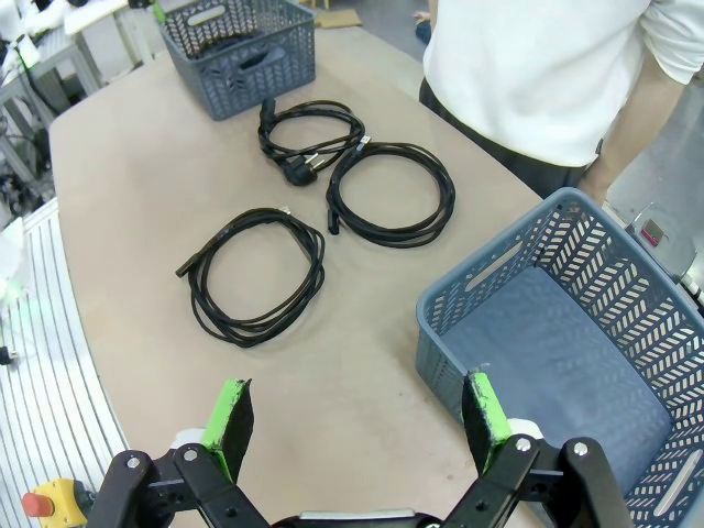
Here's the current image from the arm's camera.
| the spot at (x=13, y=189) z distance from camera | 1.665 m |
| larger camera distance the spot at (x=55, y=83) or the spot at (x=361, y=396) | the spot at (x=55, y=83) |
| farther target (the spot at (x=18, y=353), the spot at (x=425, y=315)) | the spot at (x=18, y=353) |
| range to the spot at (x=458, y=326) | 0.414 m |
